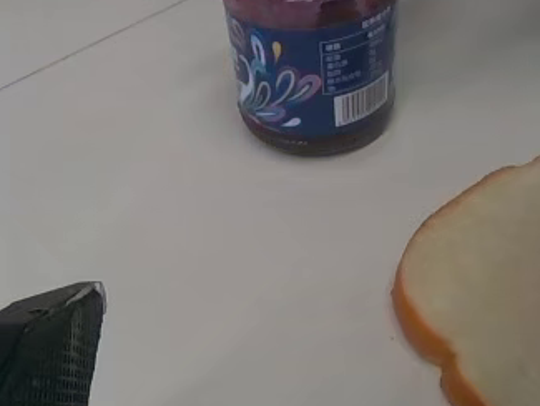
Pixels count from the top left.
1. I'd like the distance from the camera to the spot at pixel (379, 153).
231 millimeters.
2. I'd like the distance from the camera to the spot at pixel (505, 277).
171 millimeters.
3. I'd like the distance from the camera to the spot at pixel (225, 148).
242 millimeters.
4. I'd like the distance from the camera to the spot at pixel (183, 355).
179 millimeters.
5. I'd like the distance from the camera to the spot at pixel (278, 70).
208 millimeters.
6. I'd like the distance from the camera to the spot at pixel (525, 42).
271 millimeters.
